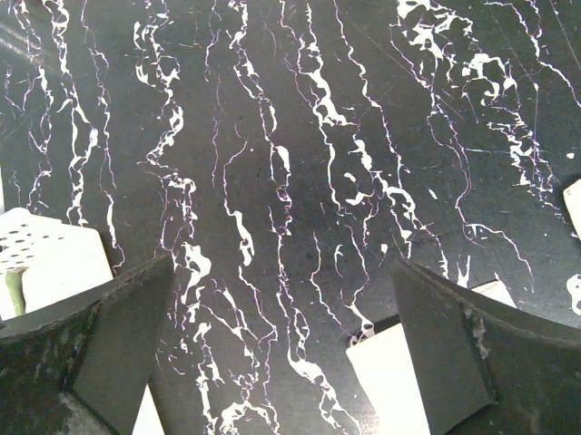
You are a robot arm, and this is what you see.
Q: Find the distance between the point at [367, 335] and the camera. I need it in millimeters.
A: 292 millimetres
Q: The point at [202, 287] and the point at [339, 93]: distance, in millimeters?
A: 221 millimetres
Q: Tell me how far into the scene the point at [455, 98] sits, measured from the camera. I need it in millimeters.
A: 296 millimetres
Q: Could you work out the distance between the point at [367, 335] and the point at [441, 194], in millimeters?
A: 131 millimetres
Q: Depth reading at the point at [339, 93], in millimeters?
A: 324 millimetres
